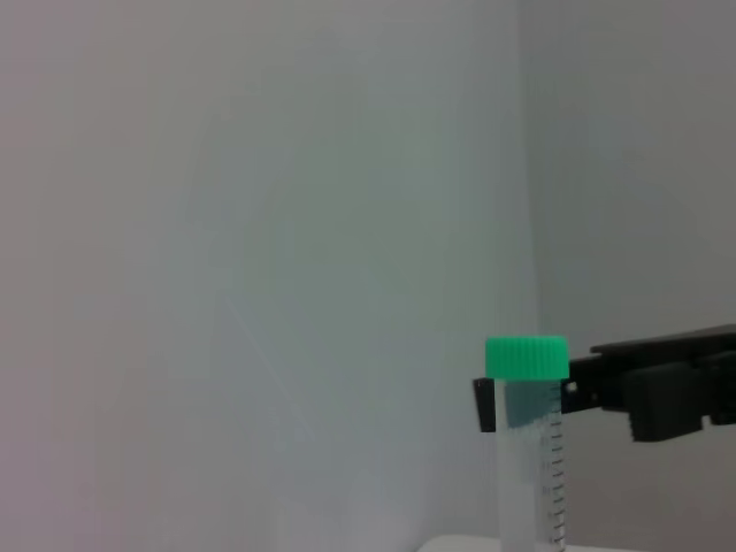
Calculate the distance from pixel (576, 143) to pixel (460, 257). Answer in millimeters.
Estimated: 251 millimeters.
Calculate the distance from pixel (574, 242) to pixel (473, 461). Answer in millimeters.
Estimated: 303 millimeters.
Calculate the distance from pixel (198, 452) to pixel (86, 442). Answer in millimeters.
Estimated: 71 millimeters.
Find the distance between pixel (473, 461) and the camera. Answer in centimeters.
Somewhere near 68.2 centimeters.
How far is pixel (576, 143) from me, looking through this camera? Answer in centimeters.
About 83.0 centimeters.
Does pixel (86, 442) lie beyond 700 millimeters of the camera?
No.
